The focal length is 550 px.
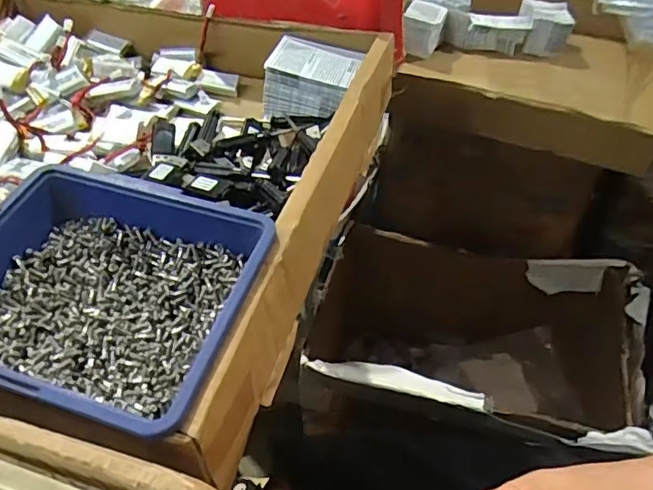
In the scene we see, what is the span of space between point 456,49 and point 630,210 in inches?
13.19

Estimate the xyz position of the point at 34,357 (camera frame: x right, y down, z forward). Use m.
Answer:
(-0.132, 0.051, 0.243)

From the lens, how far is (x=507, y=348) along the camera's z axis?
85.9 centimetres

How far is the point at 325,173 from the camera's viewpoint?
1.044 ft

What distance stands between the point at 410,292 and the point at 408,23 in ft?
1.479

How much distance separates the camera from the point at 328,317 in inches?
43.43

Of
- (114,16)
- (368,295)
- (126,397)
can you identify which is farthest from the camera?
(368,295)

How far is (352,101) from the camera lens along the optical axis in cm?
36.1

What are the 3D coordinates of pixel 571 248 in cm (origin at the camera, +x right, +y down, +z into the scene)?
(38.4, 0.5, 89.2)

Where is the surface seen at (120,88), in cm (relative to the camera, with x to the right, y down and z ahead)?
(-15.7, -11.9, 41.4)

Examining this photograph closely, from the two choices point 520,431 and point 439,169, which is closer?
point 520,431

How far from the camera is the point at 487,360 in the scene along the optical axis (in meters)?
0.882

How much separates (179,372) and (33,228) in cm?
12.2

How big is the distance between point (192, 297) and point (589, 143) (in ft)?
1.646

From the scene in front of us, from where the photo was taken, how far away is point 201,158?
0.374 m

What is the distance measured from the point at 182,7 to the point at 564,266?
636mm

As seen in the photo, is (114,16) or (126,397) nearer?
(126,397)

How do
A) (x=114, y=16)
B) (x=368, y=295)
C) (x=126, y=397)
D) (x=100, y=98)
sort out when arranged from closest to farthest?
(x=126, y=397), (x=100, y=98), (x=114, y=16), (x=368, y=295)

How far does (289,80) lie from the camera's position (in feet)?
1.357

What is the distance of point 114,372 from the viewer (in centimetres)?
24.3

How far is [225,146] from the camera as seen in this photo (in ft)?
1.233

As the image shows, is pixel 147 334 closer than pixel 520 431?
Yes

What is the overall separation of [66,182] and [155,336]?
104 millimetres
